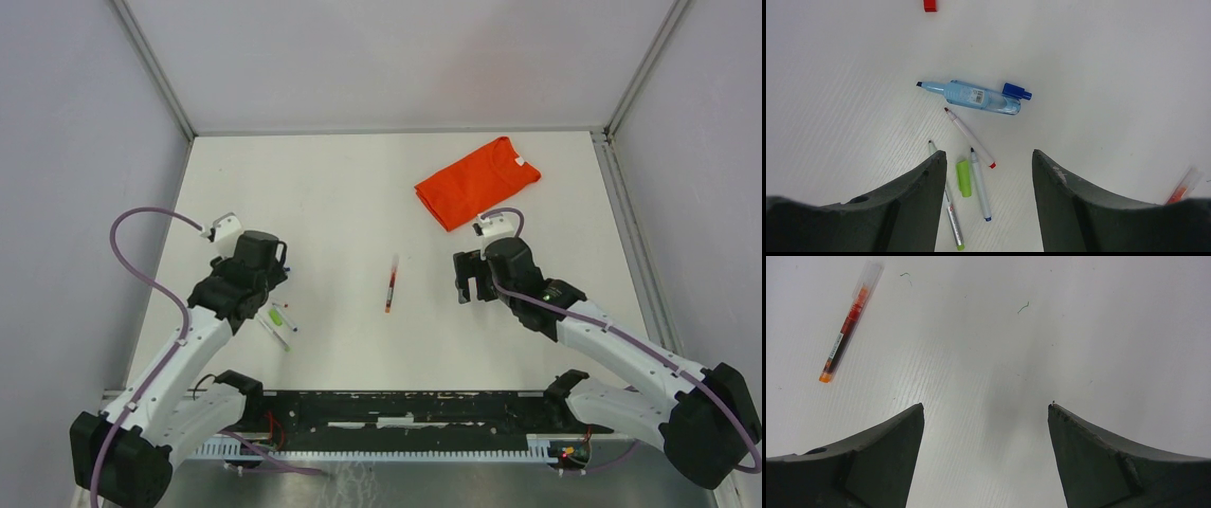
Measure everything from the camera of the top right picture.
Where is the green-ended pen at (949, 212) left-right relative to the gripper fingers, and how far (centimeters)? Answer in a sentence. I need to move sideways to line up with the green-ended pen at (949, 212), and the move is 4.7 cm left.
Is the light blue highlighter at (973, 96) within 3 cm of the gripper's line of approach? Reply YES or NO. NO
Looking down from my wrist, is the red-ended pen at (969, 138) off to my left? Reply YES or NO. YES
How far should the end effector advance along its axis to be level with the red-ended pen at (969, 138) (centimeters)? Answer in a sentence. To be level with the red-ended pen at (969, 138), the gripper must still advance 7.5 cm.
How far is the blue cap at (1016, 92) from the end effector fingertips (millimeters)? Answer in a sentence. From the fingertips, the distance to the blue cap at (1016, 92) comes to 129 mm.
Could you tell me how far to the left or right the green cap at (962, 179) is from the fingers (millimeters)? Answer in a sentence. Seen from the wrist camera, the green cap at (962, 179) is offset from the fingertips by 31 mm left.
